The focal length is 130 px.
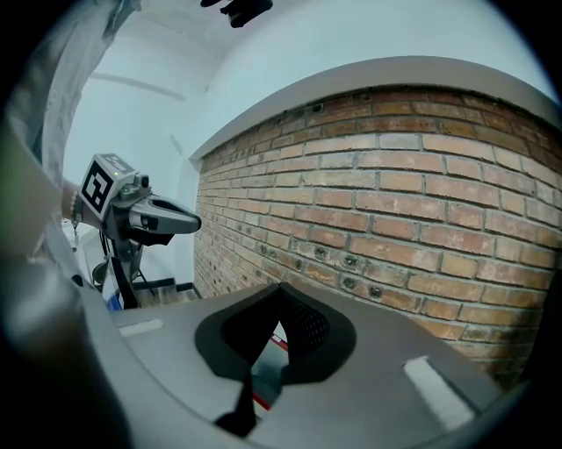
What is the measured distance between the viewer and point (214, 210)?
89.8cm

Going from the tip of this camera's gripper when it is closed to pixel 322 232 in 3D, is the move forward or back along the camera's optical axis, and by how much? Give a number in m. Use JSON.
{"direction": "forward", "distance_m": 0.290}

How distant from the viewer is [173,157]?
1.035 m

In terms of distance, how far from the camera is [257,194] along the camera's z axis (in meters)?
0.598

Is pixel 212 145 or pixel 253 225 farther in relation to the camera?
pixel 212 145

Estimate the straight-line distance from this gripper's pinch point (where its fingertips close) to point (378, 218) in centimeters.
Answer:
32.6

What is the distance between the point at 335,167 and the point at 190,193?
4.477ft

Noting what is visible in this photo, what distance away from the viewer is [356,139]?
0.332 m

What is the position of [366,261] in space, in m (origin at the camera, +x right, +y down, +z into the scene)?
(0.228, 0.113, 0.311)

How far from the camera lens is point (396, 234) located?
0.879 ft

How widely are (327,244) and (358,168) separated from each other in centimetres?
23.8

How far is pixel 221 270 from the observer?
0.811m

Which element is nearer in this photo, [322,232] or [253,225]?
[322,232]

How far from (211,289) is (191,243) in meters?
0.590

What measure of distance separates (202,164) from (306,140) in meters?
1.222

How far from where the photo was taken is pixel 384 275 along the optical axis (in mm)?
278

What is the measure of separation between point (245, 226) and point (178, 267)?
1190mm

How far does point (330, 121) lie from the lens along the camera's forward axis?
38.1 centimetres

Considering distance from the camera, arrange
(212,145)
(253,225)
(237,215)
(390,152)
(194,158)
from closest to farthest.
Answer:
(390,152) < (253,225) < (237,215) < (212,145) < (194,158)

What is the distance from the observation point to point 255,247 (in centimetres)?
59.2

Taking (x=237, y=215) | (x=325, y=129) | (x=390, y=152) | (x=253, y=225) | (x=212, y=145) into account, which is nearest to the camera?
(x=390, y=152)

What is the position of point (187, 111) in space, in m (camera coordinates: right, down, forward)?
(-1.006, -1.161, 1.004)

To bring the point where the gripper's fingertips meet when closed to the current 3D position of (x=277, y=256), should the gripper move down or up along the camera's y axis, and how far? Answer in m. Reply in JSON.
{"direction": "down", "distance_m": 0.091}

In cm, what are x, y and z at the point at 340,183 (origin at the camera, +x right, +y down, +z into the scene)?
(17.4, -10.7, 36.6)

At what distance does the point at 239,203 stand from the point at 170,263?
1274 millimetres

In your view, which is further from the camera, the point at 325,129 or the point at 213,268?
the point at 213,268

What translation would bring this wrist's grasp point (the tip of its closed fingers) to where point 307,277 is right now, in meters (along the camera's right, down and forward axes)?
(0.096, 0.141, 0.314)
